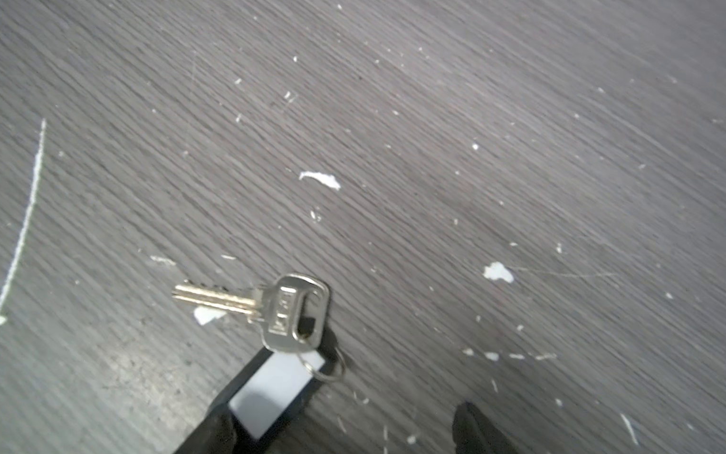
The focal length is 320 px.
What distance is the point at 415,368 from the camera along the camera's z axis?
108 mm

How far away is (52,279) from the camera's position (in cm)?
10.4

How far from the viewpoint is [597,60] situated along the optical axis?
157 mm

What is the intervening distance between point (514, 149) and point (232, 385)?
0.137 metres

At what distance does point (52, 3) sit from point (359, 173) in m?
0.150

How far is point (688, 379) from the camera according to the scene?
118 mm

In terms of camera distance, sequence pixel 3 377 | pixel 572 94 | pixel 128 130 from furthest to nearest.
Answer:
pixel 572 94
pixel 128 130
pixel 3 377

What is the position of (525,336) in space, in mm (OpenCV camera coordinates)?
(58, 37, 116)

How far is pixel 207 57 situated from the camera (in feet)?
0.442

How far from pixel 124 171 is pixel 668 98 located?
23.6 centimetres

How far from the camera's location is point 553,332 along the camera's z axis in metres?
0.117

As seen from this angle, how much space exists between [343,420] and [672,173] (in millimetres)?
165

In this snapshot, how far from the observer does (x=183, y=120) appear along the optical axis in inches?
4.93

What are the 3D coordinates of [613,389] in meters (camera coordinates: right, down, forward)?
(0.088, 0.053, 0.114)

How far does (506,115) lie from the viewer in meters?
0.142

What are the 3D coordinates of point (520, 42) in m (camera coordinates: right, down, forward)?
(0.074, -0.080, 0.155)

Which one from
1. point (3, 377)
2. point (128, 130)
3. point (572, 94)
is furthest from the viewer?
point (572, 94)

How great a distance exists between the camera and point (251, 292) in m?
0.108

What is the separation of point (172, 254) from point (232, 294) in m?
0.026

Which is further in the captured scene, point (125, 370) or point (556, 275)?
point (556, 275)

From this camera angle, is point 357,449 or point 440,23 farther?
point 440,23

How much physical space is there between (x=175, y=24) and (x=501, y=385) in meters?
0.187
